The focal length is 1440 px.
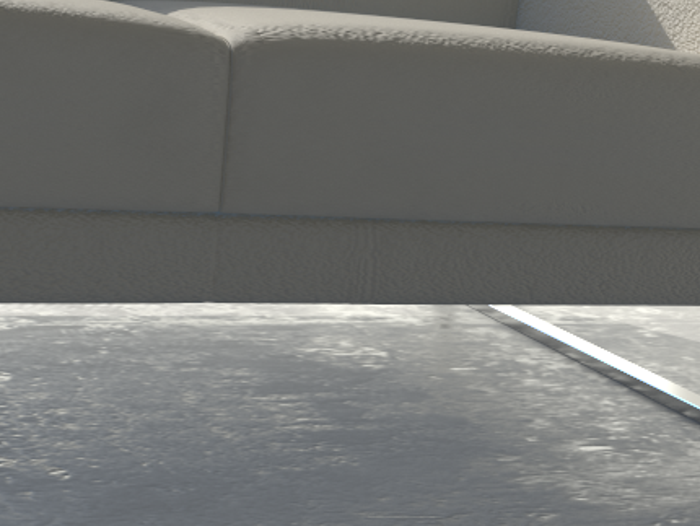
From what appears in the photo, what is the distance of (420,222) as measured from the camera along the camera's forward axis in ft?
3.88

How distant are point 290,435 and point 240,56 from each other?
39 centimetres

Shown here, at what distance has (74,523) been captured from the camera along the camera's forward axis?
107 cm

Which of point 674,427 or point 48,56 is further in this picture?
point 674,427

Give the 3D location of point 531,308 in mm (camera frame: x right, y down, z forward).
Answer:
(252, 63, 1993)

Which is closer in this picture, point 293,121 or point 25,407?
point 293,121

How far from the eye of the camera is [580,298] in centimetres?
125

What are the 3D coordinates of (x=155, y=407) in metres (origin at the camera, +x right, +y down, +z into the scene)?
(-0.18, 0.14, 1.37)

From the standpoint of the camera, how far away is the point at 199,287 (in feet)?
3.66

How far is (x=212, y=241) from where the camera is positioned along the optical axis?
111cm

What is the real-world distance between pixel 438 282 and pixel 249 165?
20cm

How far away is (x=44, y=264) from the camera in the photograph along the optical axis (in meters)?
1.07

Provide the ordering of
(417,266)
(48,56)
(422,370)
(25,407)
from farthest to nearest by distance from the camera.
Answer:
(422,370)
(25,407)
(417,266)
(48,56)

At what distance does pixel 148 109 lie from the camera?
106cm

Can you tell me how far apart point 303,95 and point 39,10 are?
0.67 ft

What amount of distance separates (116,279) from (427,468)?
0.34m

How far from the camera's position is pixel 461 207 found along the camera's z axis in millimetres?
1168

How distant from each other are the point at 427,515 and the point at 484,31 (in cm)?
40

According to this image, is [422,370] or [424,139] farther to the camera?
[422,370]

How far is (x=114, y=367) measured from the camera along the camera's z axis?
1.50 meters

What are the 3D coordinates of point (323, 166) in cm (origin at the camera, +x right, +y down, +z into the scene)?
(-2, -7, 112)

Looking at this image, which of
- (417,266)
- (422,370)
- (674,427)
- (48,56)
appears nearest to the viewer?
(48,56)

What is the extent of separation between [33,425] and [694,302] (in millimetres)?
598
